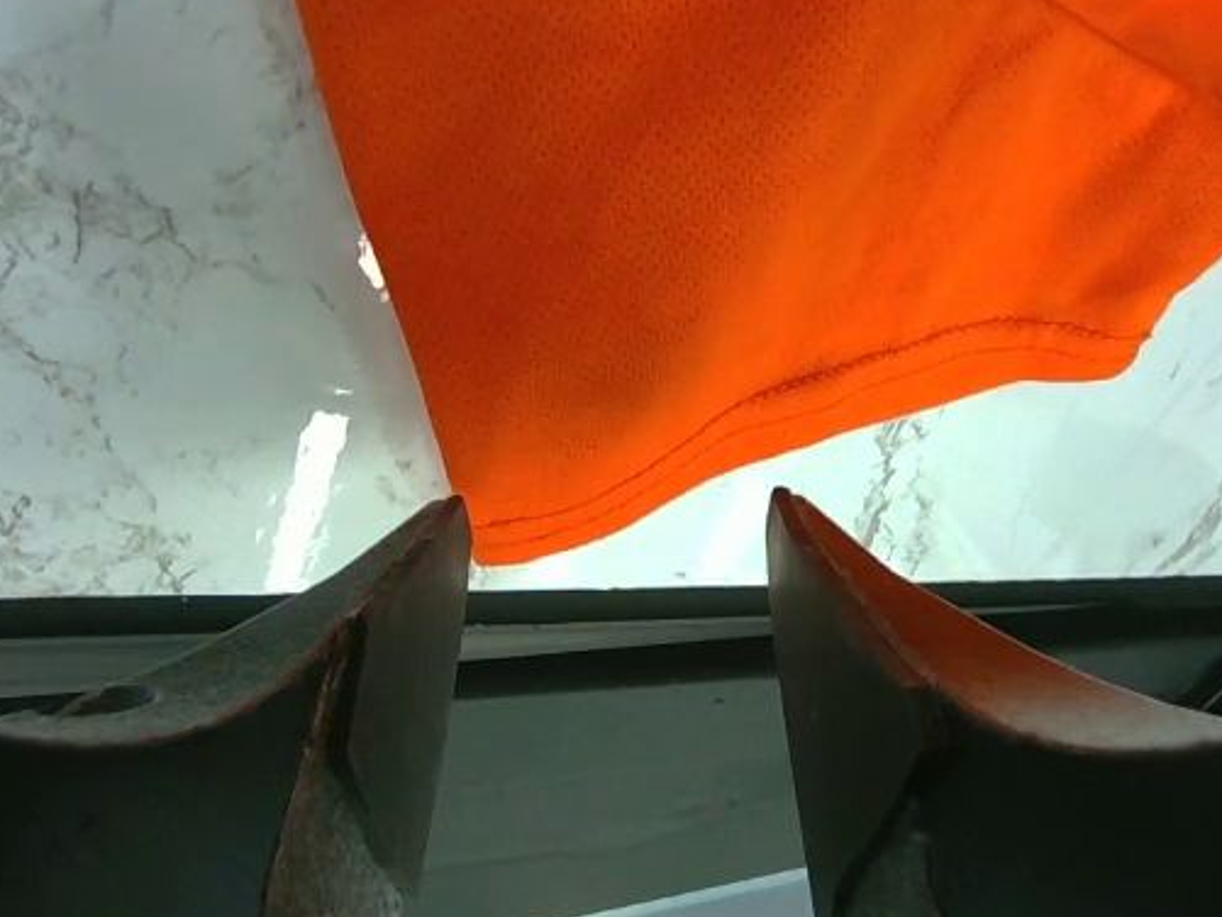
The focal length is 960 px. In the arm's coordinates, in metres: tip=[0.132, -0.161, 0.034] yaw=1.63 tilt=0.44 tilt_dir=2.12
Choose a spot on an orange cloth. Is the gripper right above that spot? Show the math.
Orange cloth: pixel (767, 132)
Going straight down, the gripper lands at: (572, 455)
Gap right in the image: about 0.032 m
Gap up in the image: about 0.052 m
Image right, in the arm's axes = (cos(yaw), sin(yaw)) = (cos(1.63), sin(1.63)) = (-0.059, 0.998)
Image up, in the arm's axes = (-sin(yaw), cos(yaw)) = (-0.998, -0.059)
Move = gap right * image right + gap up * image up = 0.032 * (-0.059, 0.998) + 0.052 * (-0.998, -0.059) = (-0.054, 0.029) m
New position = tip + move = (0.132, -0.161) + (-0.054, 0.029) = (0.078, -0.132) m
Length of the move = sqrt((-0.054)^2 + 0.029^2) = 0.061 m
Lined up (within 0.02 m)? 0.061 >= 0.02, so no
